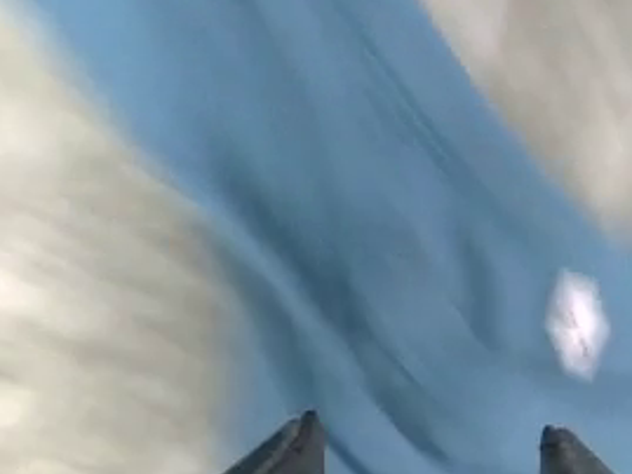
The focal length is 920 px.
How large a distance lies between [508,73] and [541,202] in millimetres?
31

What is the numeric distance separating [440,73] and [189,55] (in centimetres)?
5.2

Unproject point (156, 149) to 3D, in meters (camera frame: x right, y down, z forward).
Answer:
(-0.031, -0.017, 0.195)

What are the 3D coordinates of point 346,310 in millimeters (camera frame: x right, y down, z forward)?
(7, 17, 210)

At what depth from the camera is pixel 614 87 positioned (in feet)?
0.69

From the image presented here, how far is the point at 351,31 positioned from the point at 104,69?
0.05 m

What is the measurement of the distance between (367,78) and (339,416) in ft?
0.26

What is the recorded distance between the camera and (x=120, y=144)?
19.3 centimetres

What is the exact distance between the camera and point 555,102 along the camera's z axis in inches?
8.23

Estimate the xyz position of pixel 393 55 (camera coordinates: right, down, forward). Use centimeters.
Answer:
(1.7, -3.8, 19.7)

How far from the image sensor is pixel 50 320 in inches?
7.89

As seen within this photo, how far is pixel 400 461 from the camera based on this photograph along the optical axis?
225mm

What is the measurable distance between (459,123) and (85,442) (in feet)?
0.36

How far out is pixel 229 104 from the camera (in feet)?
0.64

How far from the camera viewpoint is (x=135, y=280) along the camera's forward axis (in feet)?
0.66

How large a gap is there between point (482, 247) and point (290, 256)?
0.04 m

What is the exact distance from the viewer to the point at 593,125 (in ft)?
0.70

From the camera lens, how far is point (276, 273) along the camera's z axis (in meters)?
0.21
